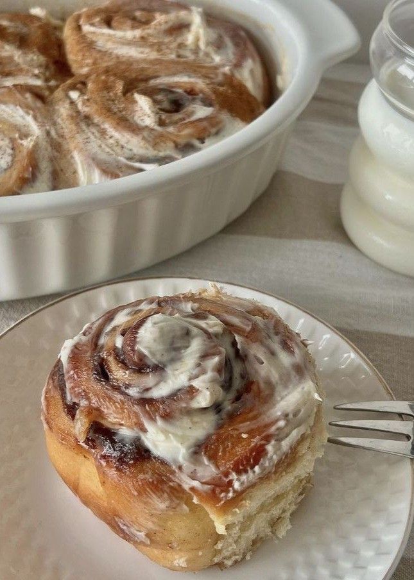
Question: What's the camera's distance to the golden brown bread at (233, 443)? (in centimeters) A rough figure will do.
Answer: ~32 cm

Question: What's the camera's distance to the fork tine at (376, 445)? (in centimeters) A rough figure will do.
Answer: ~36 cm

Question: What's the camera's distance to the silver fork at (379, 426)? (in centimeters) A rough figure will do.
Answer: ~36 cm

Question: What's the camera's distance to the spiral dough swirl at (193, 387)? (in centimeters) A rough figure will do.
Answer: ~32 cm

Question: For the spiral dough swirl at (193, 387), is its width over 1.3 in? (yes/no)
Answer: yes

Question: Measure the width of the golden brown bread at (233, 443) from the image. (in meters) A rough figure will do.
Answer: ~0.09 m

